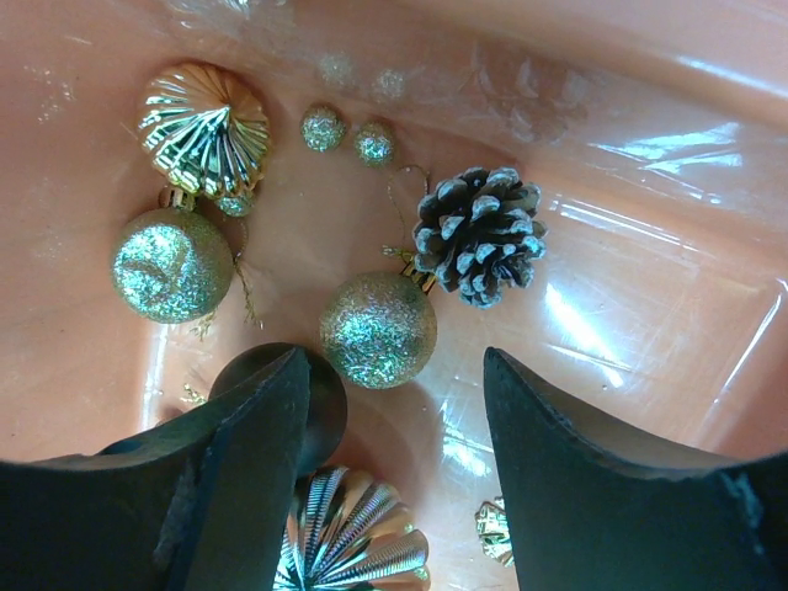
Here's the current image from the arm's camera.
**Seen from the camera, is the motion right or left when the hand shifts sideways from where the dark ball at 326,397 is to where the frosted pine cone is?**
right

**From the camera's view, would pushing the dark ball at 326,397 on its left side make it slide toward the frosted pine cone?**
yes

